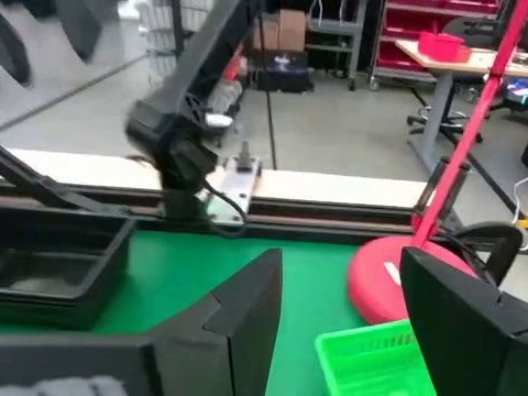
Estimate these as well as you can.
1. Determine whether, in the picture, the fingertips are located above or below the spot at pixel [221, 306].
Above
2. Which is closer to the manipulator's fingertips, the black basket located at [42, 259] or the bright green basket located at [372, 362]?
The bright green basket
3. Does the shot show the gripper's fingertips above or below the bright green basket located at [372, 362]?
Above
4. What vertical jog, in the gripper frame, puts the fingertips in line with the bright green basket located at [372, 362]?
Down 174 mm
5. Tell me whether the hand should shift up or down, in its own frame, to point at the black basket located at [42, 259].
Down
